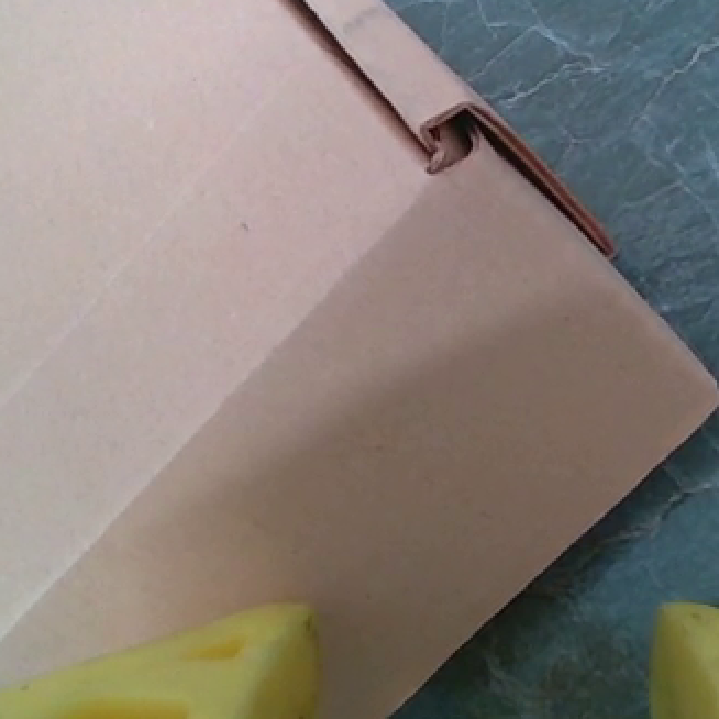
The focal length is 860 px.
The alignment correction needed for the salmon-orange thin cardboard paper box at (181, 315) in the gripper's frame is 0.03 m to the left and 0.03 m up.
